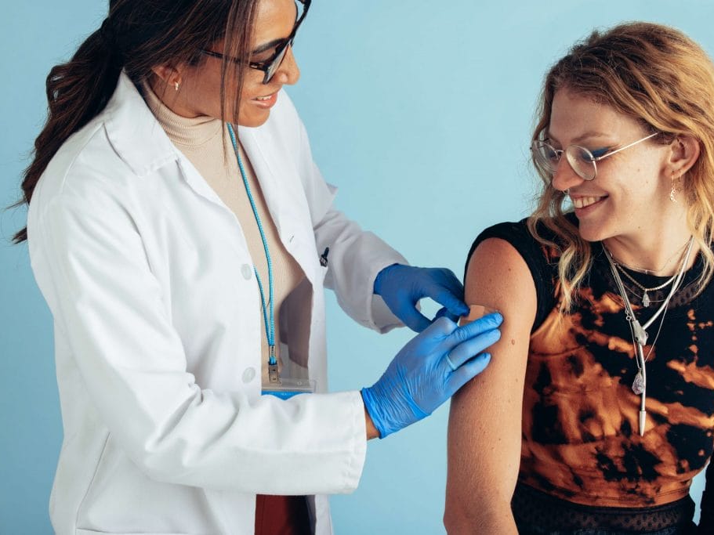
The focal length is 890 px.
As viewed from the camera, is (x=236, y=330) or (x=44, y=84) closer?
(x=236, y=330)

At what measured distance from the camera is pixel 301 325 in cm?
191

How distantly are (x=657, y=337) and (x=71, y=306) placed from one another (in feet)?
3.55

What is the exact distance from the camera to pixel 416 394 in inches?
64.8

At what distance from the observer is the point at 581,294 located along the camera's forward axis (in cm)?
173

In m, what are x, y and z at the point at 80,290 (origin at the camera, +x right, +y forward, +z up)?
(-0.44, 1.42, -0.04)

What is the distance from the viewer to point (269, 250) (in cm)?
182

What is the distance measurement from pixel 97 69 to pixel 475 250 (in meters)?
0.79

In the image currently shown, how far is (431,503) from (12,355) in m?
1.53

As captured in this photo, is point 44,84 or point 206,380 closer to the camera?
point 206,380

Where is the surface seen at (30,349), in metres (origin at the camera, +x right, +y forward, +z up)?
(-0.99, 2.72, -0.25)

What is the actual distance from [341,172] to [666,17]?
1158 mm

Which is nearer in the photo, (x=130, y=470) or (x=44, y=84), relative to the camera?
(x=130, y=470)

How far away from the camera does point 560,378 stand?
169cm

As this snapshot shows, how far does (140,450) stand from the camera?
4.85 ft

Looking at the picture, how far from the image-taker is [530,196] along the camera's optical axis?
1.95 metres

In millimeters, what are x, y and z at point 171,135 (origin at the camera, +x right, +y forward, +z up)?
(-353, 1695, 251)

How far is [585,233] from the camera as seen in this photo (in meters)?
1.68

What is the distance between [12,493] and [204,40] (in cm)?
194

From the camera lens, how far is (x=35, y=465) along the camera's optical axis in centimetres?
285

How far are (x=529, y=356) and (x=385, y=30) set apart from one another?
142cm
